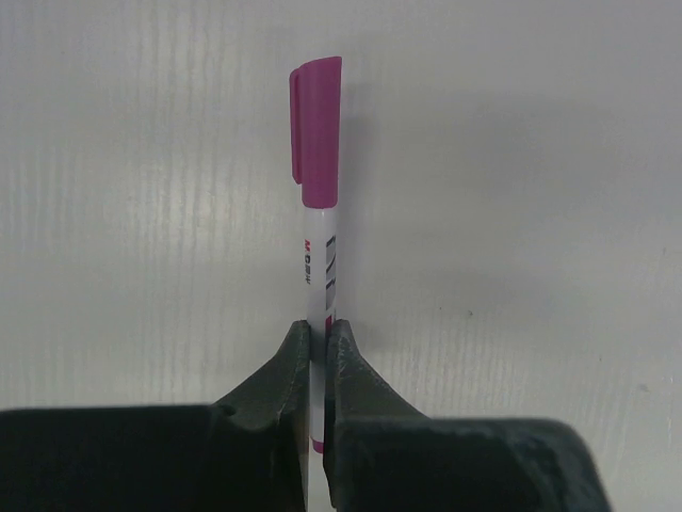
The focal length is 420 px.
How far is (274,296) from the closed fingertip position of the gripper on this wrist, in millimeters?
24

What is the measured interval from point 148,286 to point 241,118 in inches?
2.77

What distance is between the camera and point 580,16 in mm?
146

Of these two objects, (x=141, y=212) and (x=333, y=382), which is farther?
(x=141, y=212)

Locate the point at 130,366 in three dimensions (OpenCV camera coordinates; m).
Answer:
(-0.083, 0.041, 0.158)

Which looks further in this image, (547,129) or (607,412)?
(607,412)

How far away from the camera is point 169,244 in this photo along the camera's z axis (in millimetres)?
151

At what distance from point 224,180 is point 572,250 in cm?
13.5

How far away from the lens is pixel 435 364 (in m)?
0.165

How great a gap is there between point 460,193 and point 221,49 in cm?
9.9

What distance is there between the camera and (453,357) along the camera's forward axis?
16.5 cm

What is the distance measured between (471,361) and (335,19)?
13.7 cm

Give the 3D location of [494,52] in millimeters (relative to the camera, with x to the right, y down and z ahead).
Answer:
(53, -74, 147)

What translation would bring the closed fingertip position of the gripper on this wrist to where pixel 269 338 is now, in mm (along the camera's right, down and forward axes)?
(-22, 5, 11)

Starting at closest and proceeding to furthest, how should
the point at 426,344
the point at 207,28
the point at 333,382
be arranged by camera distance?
the point at 333,382 < the point at 207,28 < the point at 426,344

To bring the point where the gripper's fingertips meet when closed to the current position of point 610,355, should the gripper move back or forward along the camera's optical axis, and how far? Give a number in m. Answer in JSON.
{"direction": "forward", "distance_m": 0.021}

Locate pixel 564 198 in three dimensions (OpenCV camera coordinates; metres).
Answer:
(0.083, -0.023, 0.157)

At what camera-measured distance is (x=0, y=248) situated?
0.487 ft

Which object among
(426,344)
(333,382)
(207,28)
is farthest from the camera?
(426,344)

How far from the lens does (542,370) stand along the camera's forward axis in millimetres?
169

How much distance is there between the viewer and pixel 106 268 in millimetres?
152

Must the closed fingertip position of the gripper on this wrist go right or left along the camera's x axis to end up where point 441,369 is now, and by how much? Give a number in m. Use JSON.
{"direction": "right", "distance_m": 0.046}

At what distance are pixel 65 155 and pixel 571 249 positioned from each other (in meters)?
0.190

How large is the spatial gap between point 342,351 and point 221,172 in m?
0.081

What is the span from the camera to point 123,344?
0.514ft

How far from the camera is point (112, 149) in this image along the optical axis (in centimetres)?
14.5
